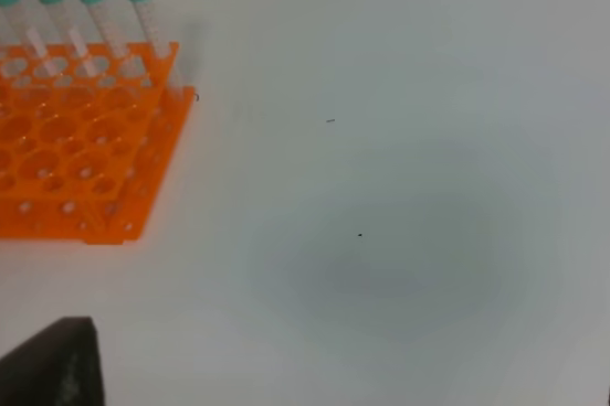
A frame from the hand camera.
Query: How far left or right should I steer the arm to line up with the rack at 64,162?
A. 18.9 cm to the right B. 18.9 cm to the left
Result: B.
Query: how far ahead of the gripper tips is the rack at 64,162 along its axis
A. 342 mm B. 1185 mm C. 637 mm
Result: A.
